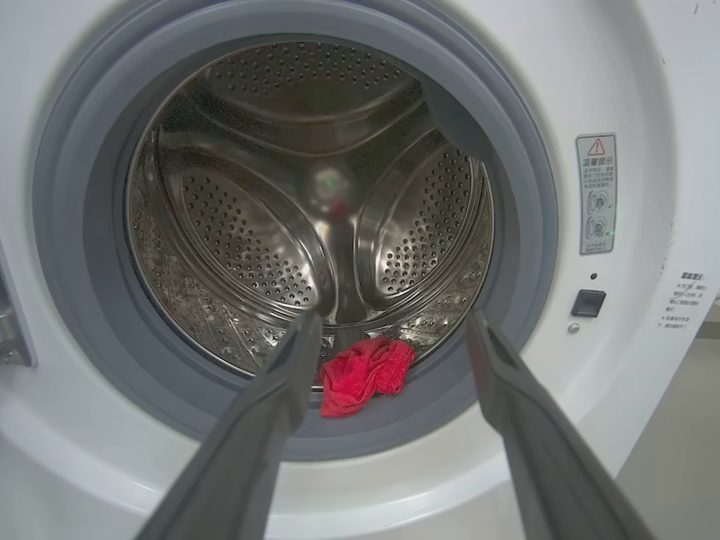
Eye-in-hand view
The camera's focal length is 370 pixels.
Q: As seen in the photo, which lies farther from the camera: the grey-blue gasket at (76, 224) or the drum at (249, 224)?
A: the drum
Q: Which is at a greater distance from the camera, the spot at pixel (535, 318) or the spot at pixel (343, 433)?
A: the spot at pixel (343, 433)
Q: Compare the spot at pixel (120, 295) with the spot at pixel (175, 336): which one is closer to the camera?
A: the spot at pixel (120, 295)
